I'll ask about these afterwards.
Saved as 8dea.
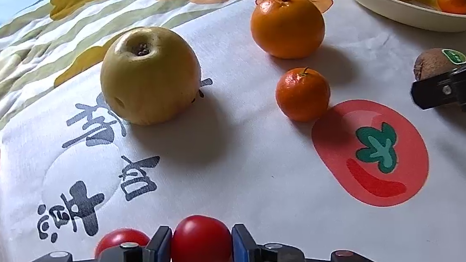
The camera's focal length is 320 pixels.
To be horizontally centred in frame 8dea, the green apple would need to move right.
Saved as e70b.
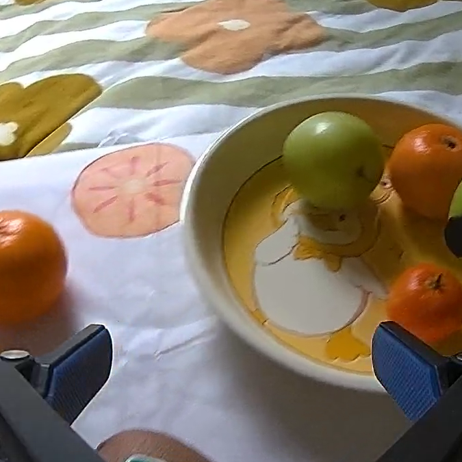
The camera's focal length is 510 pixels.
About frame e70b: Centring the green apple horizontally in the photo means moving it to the left.
